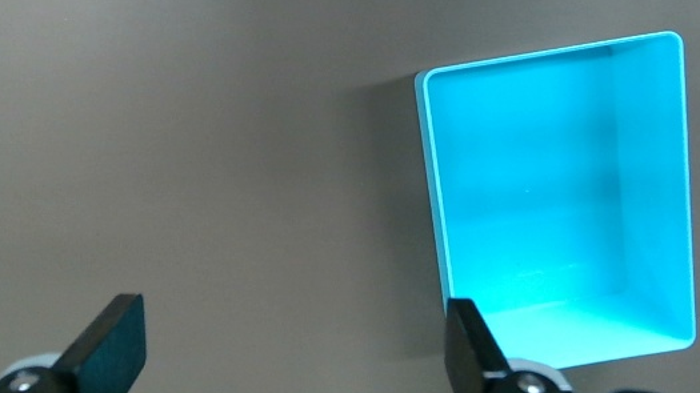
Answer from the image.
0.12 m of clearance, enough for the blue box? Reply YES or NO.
NO

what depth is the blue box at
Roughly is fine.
roughly 0.57 m

